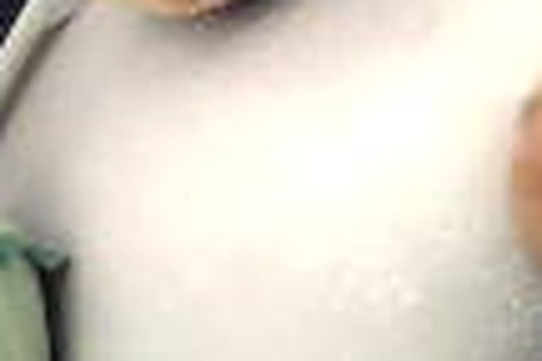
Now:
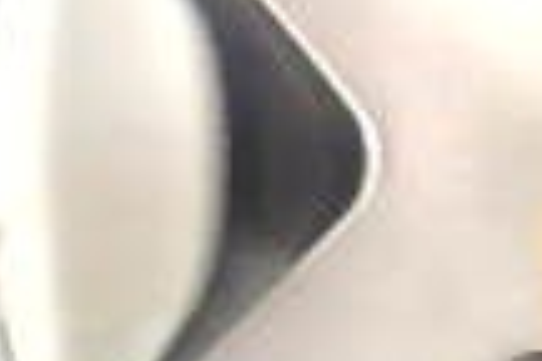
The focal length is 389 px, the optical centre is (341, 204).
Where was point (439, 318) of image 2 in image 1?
[101, 43]
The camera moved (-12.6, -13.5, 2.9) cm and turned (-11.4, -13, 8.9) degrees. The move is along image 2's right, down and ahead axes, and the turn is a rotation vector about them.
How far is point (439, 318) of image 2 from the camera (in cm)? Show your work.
In image 1: (101, 43)
Lens distortion: too large to triangulate
Estimated depth ≈ 13.6 cm
